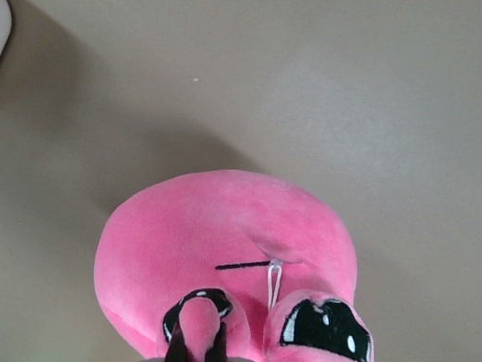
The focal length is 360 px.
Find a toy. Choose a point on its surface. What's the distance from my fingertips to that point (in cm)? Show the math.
Where the fingertips would meet: at (200, 341), depth ≈ 16.4 cm
Toy: at (237, 248), depth ≈ 23.1 cm
Forward = object depth - fingertip depth = 23.1 - 16.4 = 6.7 cm
Right of the fingertips ≈ 1.9 cm
Down from the fingertips ≈ -3.5 cm
Total distance = √(forward² + right² + down²) = √(6.7² + 1.9² + (-3.5)²) = 7.8 cm
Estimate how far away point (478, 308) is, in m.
0.502
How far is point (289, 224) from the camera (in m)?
0.240
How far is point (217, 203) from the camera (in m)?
0.251
